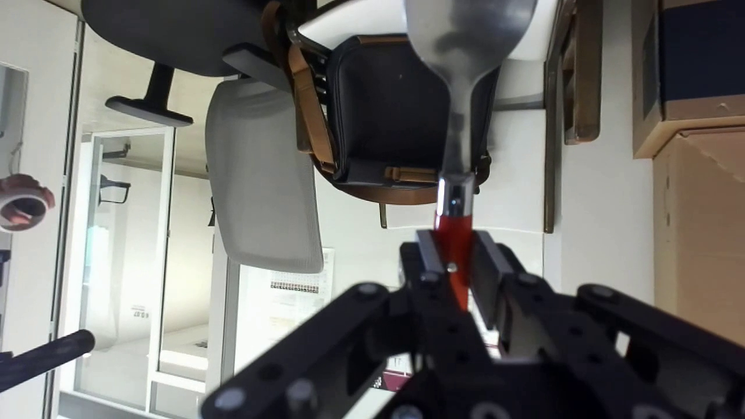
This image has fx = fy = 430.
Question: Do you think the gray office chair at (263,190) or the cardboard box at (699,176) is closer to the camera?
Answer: the cardboard box

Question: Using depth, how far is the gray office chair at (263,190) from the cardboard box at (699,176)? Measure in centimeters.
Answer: 105.7 centimeters

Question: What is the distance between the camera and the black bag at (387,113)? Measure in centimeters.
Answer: 90.9 centimeters

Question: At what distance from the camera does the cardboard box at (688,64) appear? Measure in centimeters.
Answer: 67.8 centimeters

